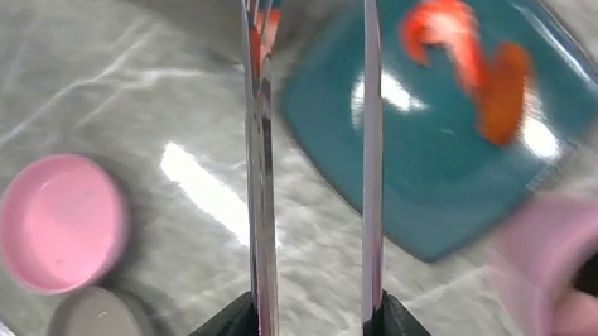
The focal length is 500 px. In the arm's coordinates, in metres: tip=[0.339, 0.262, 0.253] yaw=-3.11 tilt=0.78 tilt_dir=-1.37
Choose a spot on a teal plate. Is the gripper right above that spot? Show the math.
Teal plate: at (426, 207)
Where the gripper would land: (381, 235)
Error right in the image ≈ 0.033 m
Error up in the image ≈ 0.020 m
Image right, in the arm's axes = (cos(yaw), sin(yaw)) = (cos(-3.11), sin(-3.11)) = (-1.000, -0.032)
Image up, in the arm's axes = (-sin(yaw), cos(yaw)) = (0.032, -1.000)
Move = error right · image right + error up · image up = 0.033 · (-1.000, -0.032) + 0.020 · (0.032, -1.000) = (-0.032, -0.021) m
Target = tip + move = (0.339, 0.262) + (-0.032, -0.021) = (0.307, 0.241) m
Length of the move = √((-0.032)² + (-0.021)²) = 0.038 m
Lined up (within 0.02 m)? 0.038 ≥ 0.02, so no
